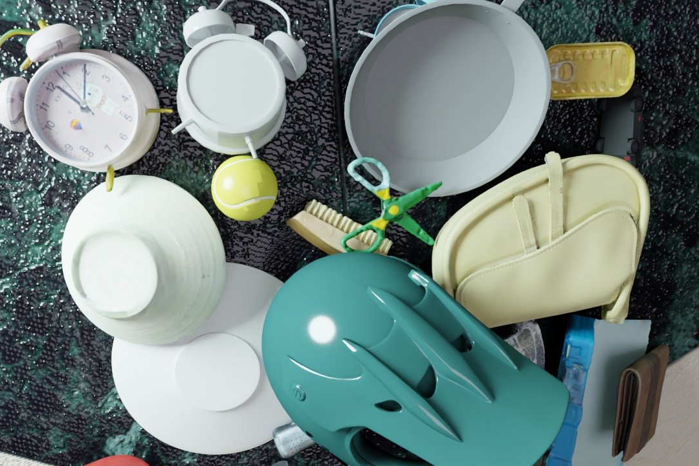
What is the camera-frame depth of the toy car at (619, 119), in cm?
64.6
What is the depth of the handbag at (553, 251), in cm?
62.0
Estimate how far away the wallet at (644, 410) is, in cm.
70.9
